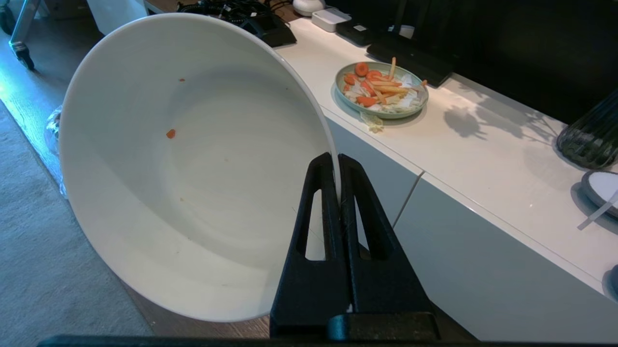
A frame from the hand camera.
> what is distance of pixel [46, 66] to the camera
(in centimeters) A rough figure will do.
About 138cm.
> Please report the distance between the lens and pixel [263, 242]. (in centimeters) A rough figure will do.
About 18cm.
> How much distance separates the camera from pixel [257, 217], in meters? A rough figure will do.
About 0.18m.
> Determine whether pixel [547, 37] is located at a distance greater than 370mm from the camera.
Yes.
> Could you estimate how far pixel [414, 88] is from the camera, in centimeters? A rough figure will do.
About 64cm.
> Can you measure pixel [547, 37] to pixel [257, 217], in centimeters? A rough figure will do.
About 76cm.
